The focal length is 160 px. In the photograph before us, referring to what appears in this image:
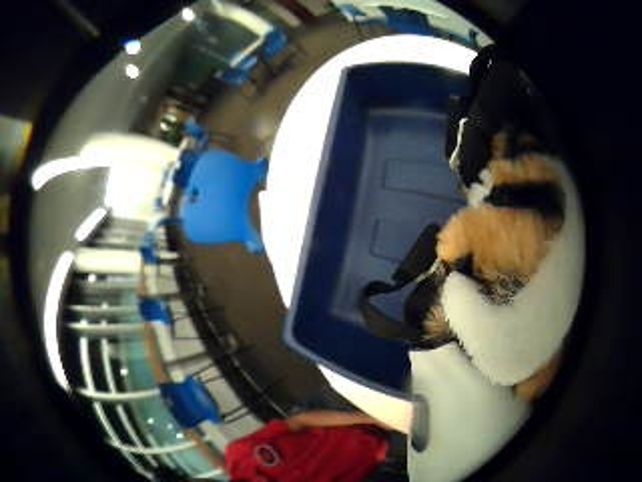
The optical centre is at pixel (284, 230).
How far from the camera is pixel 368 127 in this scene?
22.4cm

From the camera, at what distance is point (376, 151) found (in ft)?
0.711

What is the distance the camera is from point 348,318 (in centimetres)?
20.7

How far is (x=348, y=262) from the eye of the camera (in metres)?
0.225

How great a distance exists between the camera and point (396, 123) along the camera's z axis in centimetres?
19.3

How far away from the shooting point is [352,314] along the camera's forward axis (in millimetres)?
206

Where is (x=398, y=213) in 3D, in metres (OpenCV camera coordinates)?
(0.161, -0.024, 0.191)

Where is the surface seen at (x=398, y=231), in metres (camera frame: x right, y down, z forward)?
(0.158, 0.001, 0.188)

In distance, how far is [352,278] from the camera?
218mm

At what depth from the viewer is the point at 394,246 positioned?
189mm

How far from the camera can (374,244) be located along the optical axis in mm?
206

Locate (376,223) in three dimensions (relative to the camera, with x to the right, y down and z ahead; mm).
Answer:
(133, -10, 209)

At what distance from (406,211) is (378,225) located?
0.151 feet

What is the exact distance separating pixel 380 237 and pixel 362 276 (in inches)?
2.43
